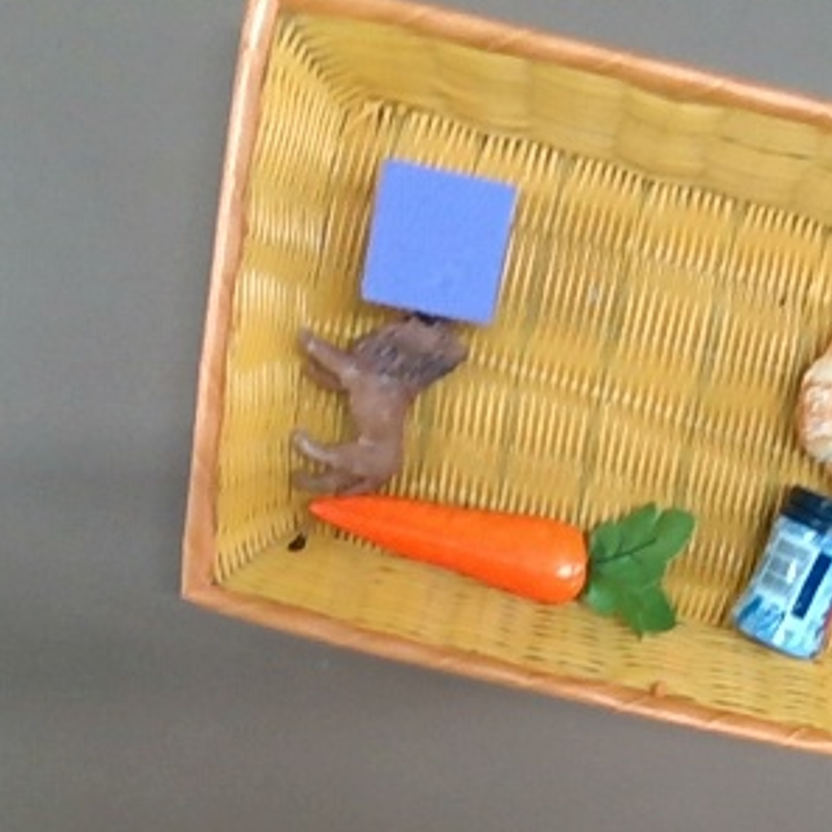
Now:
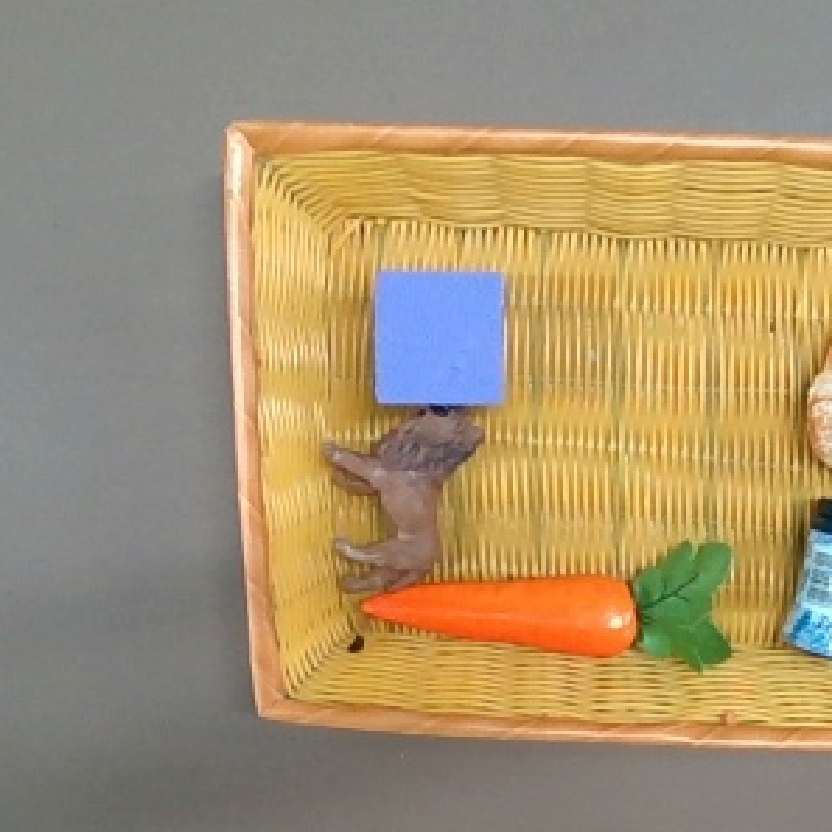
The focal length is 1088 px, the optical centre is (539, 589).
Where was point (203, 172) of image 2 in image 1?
[221, 15]
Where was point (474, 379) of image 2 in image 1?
[466, 293]
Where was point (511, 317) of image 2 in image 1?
[517, 237]
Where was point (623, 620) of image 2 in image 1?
[572, 570]
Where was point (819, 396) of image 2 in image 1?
[815, 381]
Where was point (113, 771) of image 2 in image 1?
[26, 626]
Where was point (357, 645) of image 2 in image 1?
[297, 545]
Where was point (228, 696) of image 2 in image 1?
[156, 571]
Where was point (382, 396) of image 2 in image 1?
[367, 292]
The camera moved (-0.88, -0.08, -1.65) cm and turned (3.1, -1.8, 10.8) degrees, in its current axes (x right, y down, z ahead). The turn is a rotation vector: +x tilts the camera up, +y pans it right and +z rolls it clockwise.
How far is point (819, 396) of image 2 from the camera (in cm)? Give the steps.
Match in image 1: (815, 381)
Lens distortion: small
Without the rotation = (815, 381) rotated by (-3.1, 1.8, -10.8) degrees = (810, 389)
Disparity in x = 810 − 819 = -9 px, too small to triangulate
Depth ≈ 53.4 cm
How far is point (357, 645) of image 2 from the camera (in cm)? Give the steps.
Match in image 1: (297, 545)
Lens distortion: small
Without the rotation = (297, 545) rotated by (-3.1, 1.8, -10.8) degrees = (334, 646)
Disparity in x = 334 − 357 = -23 px
Pixels from centre = 334 − 539 = -205 px
Depth = (focal length × move right − pixels from centre × move ahead) ÷ disparity = (1088 × (-0.88) − (-205) × (-1.65)) ÷ (-23) = (-957.44 − 338.25) ÷ (-23) = -1295.69 ÷ (-23) = 56.3 cm
